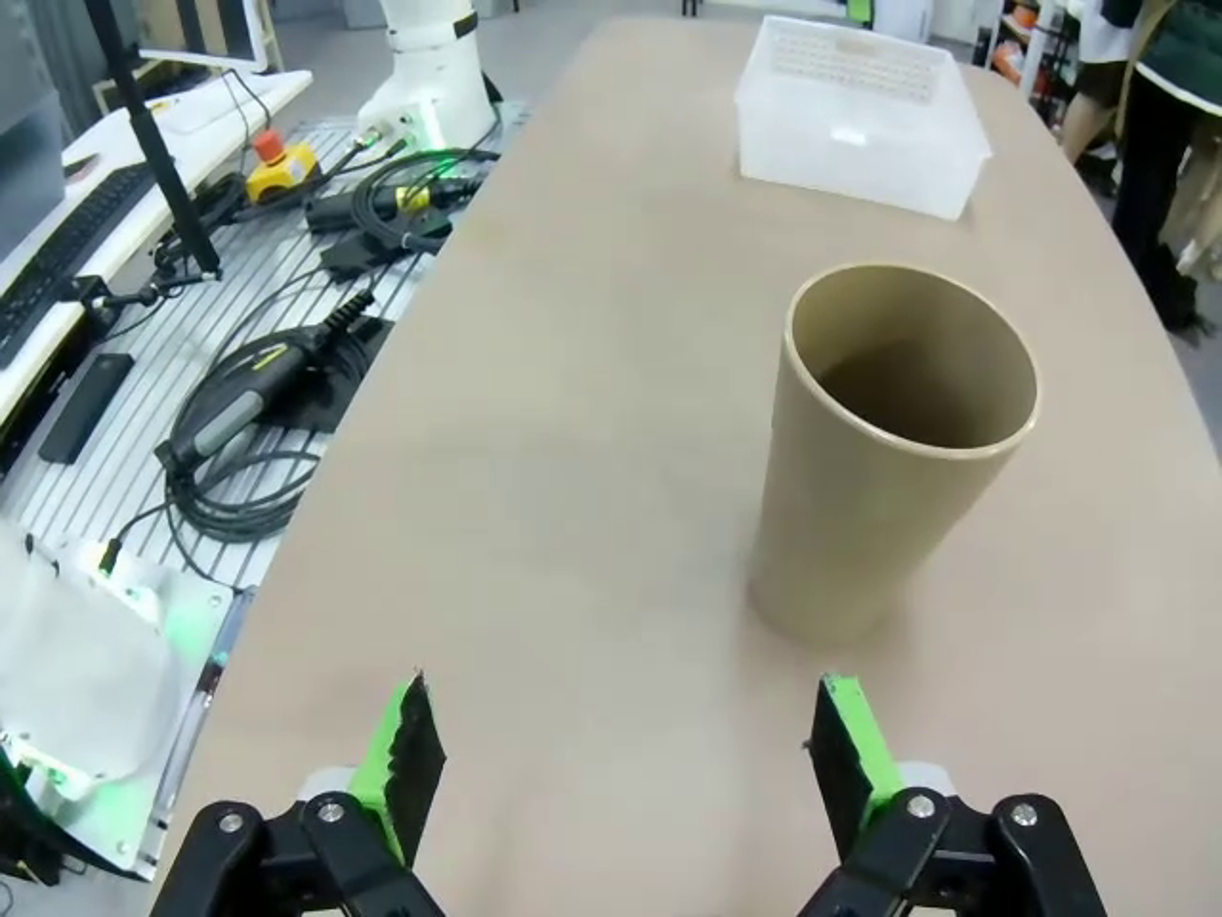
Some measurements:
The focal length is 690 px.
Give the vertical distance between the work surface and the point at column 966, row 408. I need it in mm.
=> It's 119 millimetres up.
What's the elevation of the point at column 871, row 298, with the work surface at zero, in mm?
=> Its height is 145 millimetres.
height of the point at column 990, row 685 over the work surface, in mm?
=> It's 0 millimetres up.
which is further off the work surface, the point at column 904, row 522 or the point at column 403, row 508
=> The point at column 904, row 522 is higher.
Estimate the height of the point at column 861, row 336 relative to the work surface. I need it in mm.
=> Its height is 128 millimetres.
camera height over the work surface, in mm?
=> It's 299 millimetres up.
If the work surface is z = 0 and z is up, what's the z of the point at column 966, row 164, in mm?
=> Its height is 51 millimetres.
